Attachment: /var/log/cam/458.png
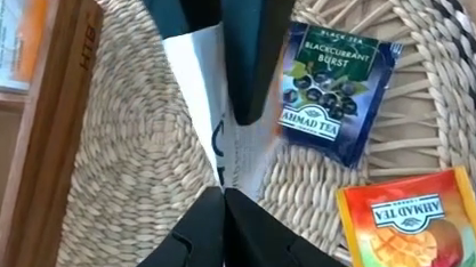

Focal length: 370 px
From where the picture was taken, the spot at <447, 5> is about 8.8 in away.
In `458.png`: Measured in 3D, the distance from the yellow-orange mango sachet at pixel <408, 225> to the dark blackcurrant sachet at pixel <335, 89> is 3.2 in.
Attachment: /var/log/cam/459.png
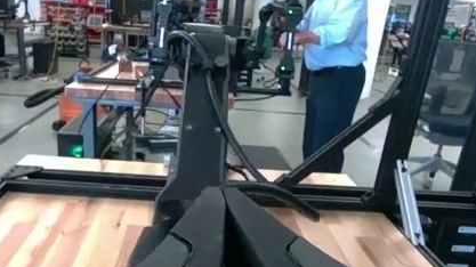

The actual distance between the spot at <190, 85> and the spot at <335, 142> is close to 18.6 in.
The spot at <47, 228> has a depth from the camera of 23.1 in.
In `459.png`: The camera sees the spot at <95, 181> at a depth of 30.2 in.
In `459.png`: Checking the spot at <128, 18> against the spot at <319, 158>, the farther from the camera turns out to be the spot at <128, 18>.
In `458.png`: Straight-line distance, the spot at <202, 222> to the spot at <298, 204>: 5.4 in.
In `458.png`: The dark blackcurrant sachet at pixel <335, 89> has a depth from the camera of 8.5 in.
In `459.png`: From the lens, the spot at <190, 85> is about 13.3 in away.
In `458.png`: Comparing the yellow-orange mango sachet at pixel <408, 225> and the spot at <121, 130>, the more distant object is the spot at <121, 130>.
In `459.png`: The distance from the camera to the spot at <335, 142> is 29.4 in.
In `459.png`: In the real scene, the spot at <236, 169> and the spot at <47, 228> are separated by 16.8 in, point to point.
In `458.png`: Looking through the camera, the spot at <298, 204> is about 8.2 in away.
